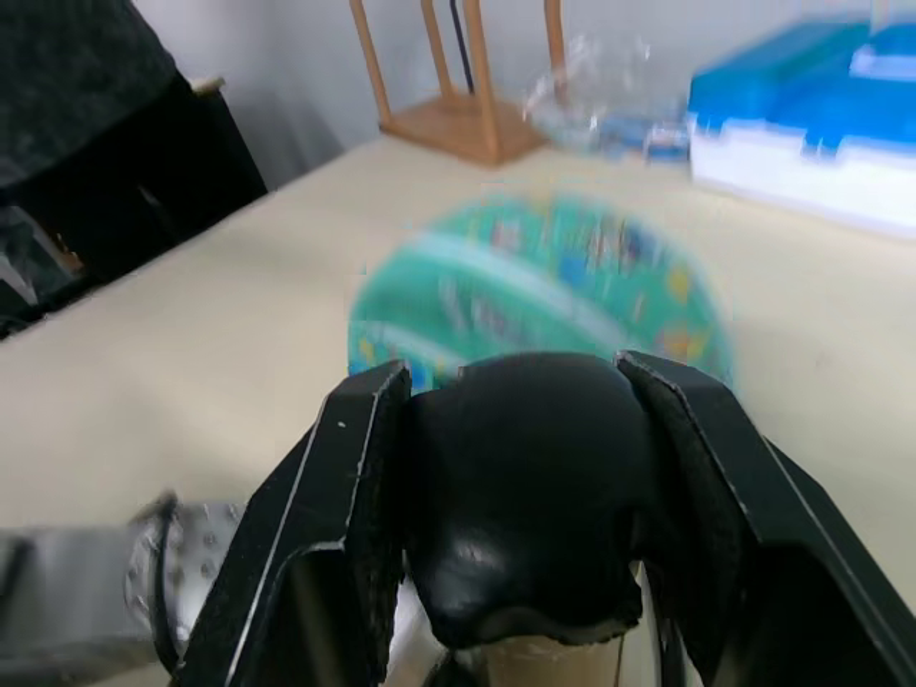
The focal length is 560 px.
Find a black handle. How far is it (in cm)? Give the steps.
Pixel: (523, 495)
Opposite edges: (402, 505), (671, 495)
Span in the image = sqrt((671 - 402)**2 + (505 - 495)**2) = 269 px
Actual span ~ 3.4 cm
Depth = focal length * actual span / span in the image = 560 * 3.4 / 269 = 7.1 cm
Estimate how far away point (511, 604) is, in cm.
6.1
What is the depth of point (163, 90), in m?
0.884
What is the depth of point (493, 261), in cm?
22.0
